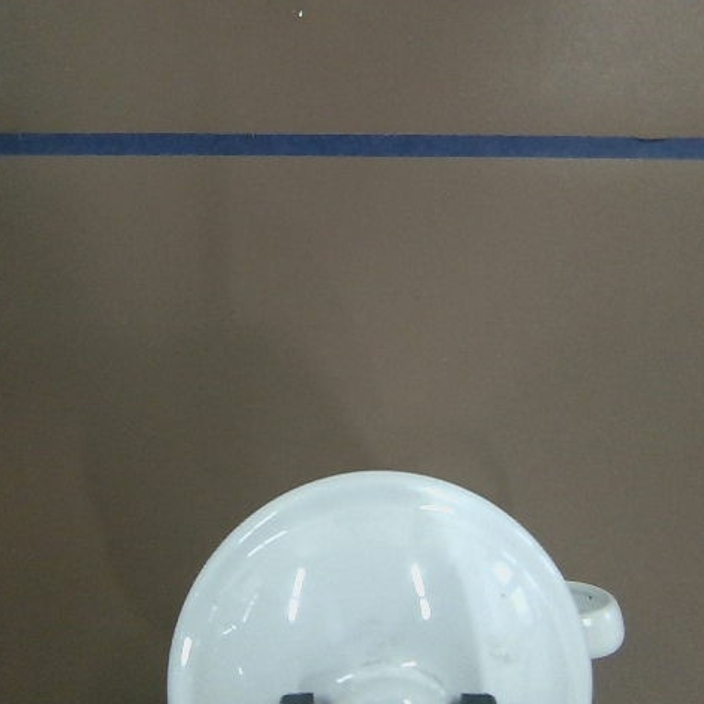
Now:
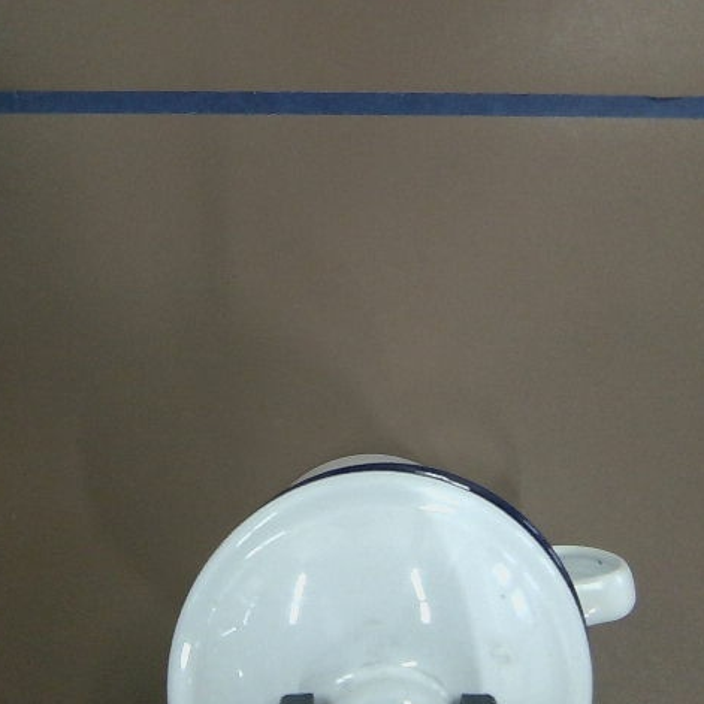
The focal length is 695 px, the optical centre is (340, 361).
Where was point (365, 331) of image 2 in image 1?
[360, 366]
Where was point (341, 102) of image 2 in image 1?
[336, 144]
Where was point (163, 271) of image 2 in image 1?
[162, 308]
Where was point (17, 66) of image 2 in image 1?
[21, 109]
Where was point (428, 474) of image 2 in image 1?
moved
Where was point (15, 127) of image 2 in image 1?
[19, 168]
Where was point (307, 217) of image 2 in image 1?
[303, 255]
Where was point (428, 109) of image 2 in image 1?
[421, 151]
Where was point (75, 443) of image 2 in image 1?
[74, 477]
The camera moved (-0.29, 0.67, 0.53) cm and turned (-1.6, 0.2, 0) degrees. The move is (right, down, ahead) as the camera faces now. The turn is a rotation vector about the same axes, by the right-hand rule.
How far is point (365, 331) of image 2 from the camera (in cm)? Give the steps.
Same point in image 1: (360, 366)
Lens distortion: small
Corrected for the turn = (360, 366) rotated by (1.6, -0.2, 0) degrees = (358, 347)
Shift in y = 347 - 331 = 16 px
Pixels from centre = 347 - 361 = -14 px
Depth = (focal length * move down - pixels from centre * move ahead) / shift = (695 * 0.67 - (-14) * 0.53) / 16 = (465.65 - (-7.42)) / 16 = 473.07 / 16 = 29.6 cm
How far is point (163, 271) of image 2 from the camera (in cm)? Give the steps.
Same point in image 1: (162, 308)
Lens distortion: small
Corrected for the turn = (162, 308) rotated by (1.6, -0.2, 0) degrees = (159, 288)
Shift in y = 288 - 271 = 17 px
Pixels from centre = 288 - 361 = -73 px
Depth = (focal length * move down - pixels from centre * move ahead) / shift = (695 * 0.67 - (-73) * 0.53) / 17 = (465.65 - (-38.69)) / 17 = 504.34 / 17 = 29.7 cm
